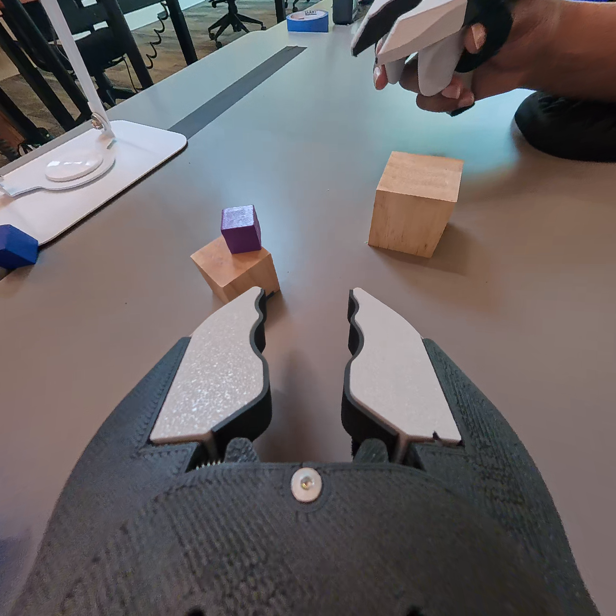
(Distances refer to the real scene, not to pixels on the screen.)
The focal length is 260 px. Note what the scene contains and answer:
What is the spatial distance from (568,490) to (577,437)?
0.027 metres

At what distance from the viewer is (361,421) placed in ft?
0.231

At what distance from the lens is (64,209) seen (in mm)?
267

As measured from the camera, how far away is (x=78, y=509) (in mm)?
49

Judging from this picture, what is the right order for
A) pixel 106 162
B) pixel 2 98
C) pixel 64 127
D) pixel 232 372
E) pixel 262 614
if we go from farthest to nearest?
pixel 64 127, pixel 2 98, pixel 106 162, pixel 232 372, pixel 262 614

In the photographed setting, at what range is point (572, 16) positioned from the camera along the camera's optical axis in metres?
0.208

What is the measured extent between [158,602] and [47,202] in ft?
1.255

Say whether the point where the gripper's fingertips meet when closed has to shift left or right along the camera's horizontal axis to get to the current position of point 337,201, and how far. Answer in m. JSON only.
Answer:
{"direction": "right", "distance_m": 0.029}

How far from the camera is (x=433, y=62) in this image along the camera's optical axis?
0.189m

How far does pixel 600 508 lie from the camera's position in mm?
118

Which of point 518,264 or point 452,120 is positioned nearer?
point 518,264

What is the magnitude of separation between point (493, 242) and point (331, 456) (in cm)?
20.2

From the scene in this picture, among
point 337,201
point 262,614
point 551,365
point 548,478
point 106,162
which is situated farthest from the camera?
point 106,162

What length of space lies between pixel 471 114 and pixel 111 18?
0.652 m

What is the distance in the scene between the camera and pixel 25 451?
0.490 feet

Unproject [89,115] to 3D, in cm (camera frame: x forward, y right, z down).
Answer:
(110.5, -93.6, -82.4)

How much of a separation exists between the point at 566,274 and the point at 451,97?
183 mm

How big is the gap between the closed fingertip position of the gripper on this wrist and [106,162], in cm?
32.8

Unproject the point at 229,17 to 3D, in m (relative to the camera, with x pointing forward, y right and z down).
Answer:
(2.838, -0.865, -3.190)

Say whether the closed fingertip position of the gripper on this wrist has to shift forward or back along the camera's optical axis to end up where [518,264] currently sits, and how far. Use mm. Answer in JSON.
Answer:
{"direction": "forward", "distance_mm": 50}

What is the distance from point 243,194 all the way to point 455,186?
7.61 inches

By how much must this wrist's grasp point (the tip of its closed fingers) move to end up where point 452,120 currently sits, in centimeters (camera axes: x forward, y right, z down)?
(16.9, 17.5, -21.9)

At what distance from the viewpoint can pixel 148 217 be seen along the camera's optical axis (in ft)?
0.843

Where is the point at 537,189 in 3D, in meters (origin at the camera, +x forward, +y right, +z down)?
(0.236, 0.210, -0.108)

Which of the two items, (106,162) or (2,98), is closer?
(106,162)

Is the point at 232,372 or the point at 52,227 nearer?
the point at 232,372

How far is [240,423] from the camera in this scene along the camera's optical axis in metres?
0.067
